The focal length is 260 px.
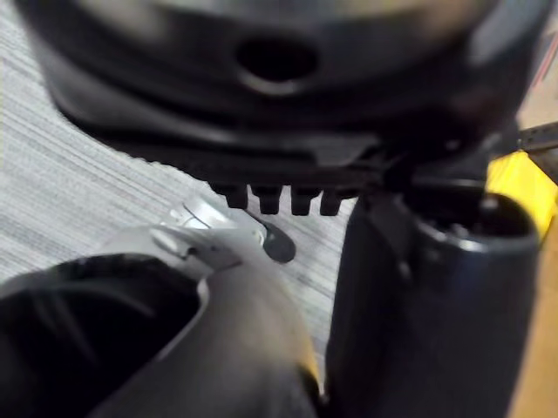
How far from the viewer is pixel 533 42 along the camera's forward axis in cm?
7.8

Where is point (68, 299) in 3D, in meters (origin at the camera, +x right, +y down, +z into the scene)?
(-0.044, 0.015, 0.052)

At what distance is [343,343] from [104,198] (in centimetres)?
61.8

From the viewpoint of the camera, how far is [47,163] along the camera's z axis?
503 mm

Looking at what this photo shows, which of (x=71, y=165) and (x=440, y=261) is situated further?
(x=71, y=165)

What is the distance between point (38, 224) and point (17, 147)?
14.9 cm

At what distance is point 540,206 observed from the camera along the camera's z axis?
0.550m

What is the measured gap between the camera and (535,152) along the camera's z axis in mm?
544

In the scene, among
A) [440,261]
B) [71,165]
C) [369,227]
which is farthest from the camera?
[71,165]

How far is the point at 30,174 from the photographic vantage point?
1.636 ft

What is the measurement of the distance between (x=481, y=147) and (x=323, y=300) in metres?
0.579

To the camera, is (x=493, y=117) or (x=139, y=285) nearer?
(x=493, y=117)

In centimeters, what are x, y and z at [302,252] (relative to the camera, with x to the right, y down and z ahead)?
(2.7, 6.2, 56.5)

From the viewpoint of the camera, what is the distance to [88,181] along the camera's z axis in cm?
52.4

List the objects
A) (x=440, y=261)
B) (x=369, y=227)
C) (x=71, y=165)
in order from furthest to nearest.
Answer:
(x=71, y=165) → (x=369, y=227) → (x=440, y=261)

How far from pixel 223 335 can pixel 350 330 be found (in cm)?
3.2

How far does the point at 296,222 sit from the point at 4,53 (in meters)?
0.634

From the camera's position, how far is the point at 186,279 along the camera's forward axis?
0.302 ft

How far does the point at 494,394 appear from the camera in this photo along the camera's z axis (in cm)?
3.8

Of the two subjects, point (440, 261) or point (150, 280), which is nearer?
point (440, 261)

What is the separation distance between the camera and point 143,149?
0.061 metres

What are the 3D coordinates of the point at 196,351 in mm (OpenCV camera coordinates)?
(-20, 28, 58)

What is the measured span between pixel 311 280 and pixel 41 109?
2.062 feet
